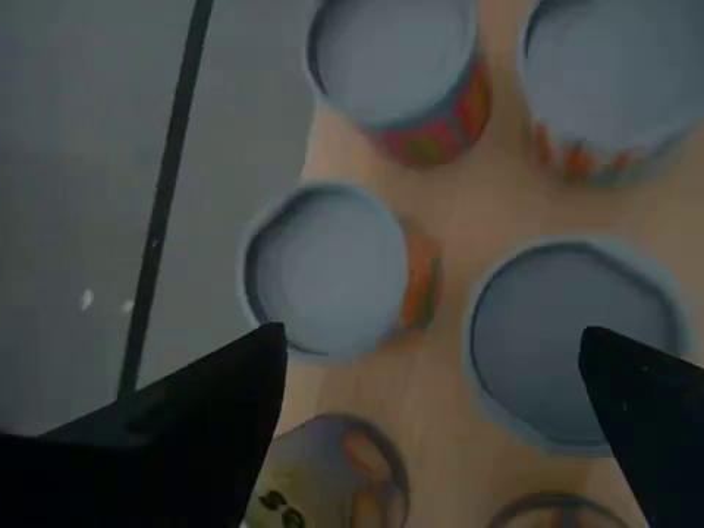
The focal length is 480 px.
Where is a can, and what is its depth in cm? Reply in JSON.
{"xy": [393, 59], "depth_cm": 15.9}
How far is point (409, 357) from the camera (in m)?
0.203
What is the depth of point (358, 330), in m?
0.153
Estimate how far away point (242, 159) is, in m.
1.445
